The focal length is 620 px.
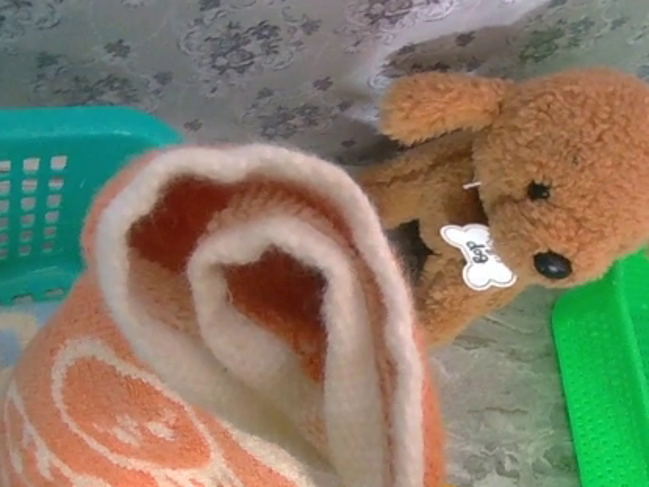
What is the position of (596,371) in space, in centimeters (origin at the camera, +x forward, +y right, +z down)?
(45.5, 21.3, 10.0)

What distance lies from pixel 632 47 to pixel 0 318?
1.286 feet

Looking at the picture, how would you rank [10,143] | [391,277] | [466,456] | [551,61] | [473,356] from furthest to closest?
[473,356] → [466,456] → [551,61] → [10,143] → [391,277]

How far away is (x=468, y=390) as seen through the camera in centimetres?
45.5

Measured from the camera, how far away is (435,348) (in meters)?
0.45

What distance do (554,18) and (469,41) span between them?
0.161ft

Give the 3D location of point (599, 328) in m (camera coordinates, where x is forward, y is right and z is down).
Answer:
(0.454, 0.213, 0.065)

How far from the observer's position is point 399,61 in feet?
1.21

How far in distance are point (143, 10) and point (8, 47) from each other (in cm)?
6.6

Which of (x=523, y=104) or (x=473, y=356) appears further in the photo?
(x=473, y=356)

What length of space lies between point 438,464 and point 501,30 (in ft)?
1.08

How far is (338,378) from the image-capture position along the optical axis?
0.07 m

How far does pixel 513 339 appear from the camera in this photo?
0.50 m

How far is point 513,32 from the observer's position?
13.97 inches

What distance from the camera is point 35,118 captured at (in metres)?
0.26

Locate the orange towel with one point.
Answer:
(163, 434)

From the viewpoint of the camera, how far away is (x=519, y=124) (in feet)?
1.01

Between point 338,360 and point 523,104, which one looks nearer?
point 338,360
